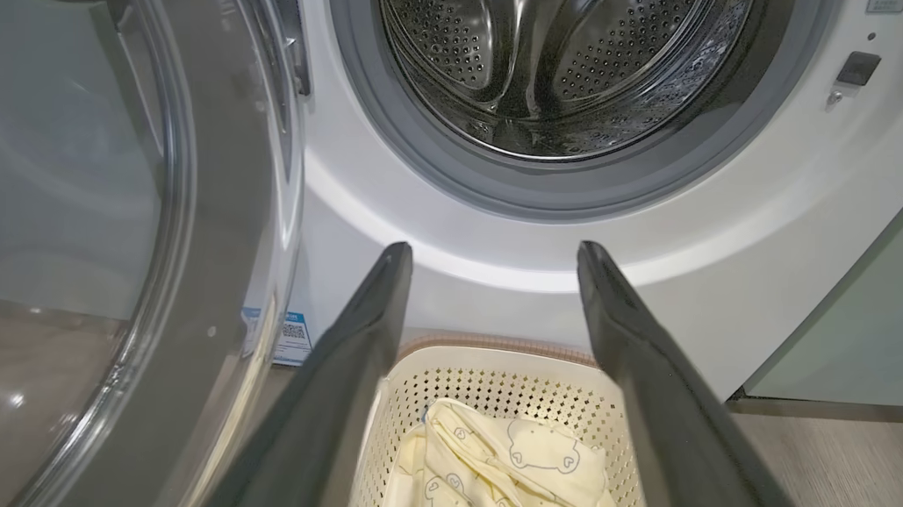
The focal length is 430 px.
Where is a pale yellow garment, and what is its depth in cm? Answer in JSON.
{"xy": [491, 467], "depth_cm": 40.2}
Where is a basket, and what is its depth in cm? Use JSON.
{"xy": [511, 383], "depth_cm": 48.9}
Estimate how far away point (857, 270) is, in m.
0.384
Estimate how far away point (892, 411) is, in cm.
60.4
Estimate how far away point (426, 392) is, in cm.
48.3
